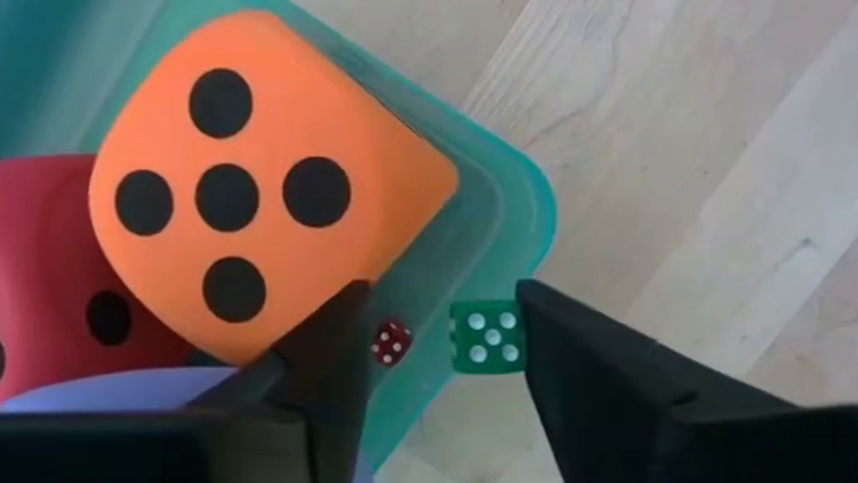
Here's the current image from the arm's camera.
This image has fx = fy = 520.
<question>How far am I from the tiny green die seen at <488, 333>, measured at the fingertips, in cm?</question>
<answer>1.3 cm.</answer>
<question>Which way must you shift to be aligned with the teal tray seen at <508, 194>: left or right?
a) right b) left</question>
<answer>a</answer>
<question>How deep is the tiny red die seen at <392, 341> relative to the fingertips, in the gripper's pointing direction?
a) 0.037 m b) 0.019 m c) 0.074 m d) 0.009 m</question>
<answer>c</answer>
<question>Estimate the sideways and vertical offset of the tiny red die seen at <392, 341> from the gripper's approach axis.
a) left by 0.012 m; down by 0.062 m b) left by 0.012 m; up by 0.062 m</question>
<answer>a</answer>
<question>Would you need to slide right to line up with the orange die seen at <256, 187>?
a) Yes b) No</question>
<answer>b</answer>
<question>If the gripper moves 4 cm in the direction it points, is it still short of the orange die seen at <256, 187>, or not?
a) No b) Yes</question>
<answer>a</answer>
